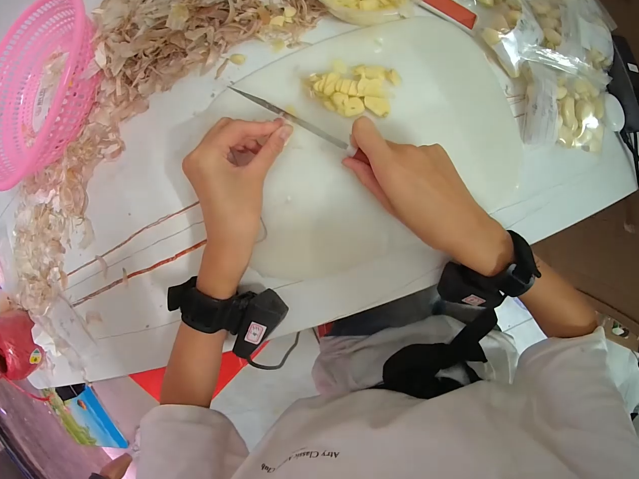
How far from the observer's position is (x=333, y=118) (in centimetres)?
26.4

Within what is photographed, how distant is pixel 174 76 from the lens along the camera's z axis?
266 millimetres

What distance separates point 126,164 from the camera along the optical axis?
0.939 ft

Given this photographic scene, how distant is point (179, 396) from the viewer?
287mm

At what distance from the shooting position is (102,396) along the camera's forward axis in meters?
1.024

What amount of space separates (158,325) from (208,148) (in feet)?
0.721

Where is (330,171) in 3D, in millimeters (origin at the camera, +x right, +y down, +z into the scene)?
(10, -61, 273)

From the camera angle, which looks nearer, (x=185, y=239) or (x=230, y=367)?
(x=185, y=239)

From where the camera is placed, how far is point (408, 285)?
0.292 metres

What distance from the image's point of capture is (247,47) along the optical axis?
262mm

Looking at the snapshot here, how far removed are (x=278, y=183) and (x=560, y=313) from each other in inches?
11.92

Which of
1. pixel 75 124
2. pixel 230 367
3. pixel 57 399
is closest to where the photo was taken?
pixel 75 124

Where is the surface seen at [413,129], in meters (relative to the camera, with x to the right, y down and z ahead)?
(0.086, -0.100, 0.261)

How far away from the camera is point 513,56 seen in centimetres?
23.0

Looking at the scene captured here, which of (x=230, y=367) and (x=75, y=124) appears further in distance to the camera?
(x=230, y=367)

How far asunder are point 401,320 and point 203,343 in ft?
0.922

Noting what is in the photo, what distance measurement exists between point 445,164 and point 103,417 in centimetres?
112.2

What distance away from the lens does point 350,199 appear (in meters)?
0.276

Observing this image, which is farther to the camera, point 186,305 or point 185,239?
point 185,239

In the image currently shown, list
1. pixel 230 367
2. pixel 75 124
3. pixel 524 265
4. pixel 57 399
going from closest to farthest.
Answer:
pixel 524 265 → pixel 75 124 → pixel 230 367 → pixel 57 399

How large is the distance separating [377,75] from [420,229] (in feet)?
0.484

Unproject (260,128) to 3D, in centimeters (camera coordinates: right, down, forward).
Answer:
(-4.7, -9.1, 23.7)

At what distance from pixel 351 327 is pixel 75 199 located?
42.2 centimetres
